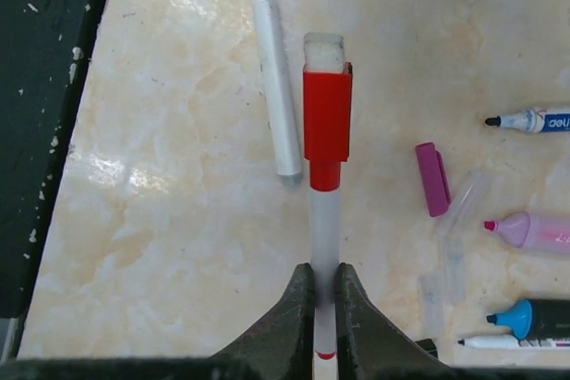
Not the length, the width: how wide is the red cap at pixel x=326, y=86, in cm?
1.1 centimeters
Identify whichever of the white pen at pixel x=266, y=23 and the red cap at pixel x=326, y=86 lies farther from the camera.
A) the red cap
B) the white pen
B
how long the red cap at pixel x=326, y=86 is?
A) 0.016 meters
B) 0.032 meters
B
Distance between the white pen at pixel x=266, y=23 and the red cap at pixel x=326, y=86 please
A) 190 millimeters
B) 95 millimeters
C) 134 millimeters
C
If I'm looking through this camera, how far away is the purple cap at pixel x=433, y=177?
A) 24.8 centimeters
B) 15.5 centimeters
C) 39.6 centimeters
A
